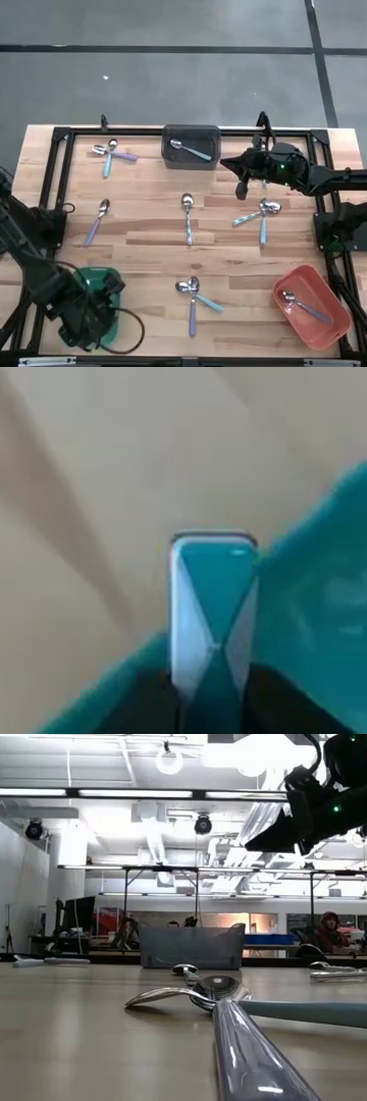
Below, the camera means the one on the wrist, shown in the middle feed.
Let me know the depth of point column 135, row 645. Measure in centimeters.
23.4cm.
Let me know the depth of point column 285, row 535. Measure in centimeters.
23.1cm.
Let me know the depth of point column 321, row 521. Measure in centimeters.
21.4cm.
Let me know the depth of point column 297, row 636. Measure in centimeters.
22.4cm.
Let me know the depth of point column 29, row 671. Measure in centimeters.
23.6cm.
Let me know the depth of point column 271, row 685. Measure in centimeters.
9.8cm.
